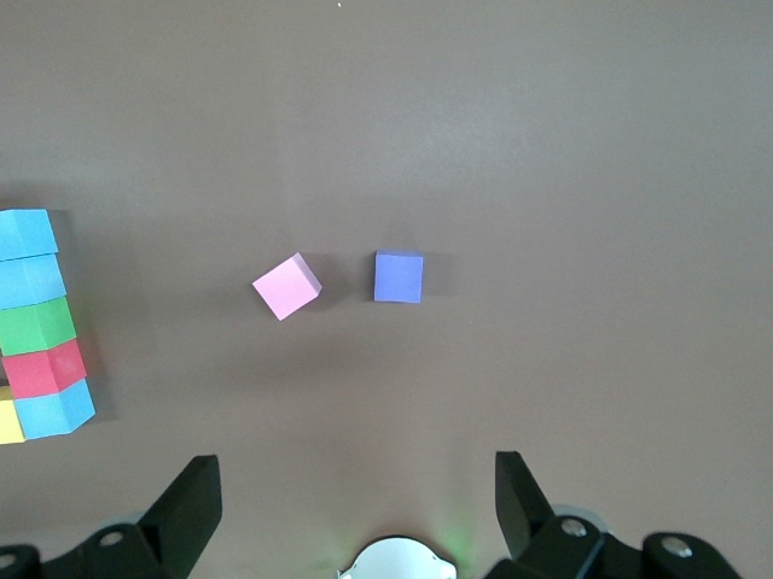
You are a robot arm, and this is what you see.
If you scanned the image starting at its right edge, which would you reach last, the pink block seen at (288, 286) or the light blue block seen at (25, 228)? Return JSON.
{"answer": "the light blue block"}
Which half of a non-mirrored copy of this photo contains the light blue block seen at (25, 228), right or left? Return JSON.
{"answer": "left"}
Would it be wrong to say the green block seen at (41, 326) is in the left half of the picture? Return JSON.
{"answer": "no"}
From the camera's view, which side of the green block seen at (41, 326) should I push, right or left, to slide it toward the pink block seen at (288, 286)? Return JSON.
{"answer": "left"}
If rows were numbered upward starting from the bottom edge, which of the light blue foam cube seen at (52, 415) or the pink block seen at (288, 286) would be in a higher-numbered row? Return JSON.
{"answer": "the pink block"}
